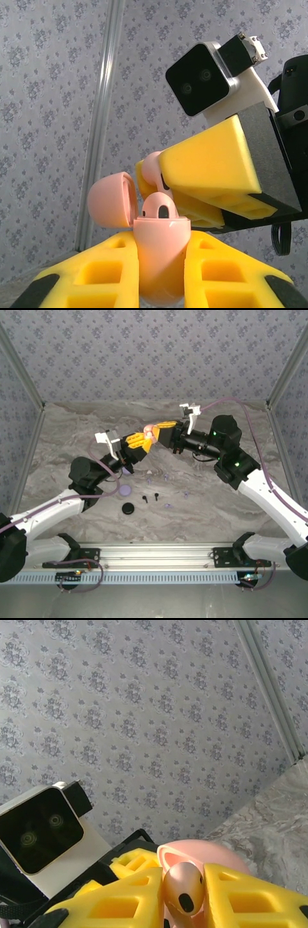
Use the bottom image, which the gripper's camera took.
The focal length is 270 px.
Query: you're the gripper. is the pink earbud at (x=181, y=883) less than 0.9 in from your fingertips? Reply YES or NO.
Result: YES
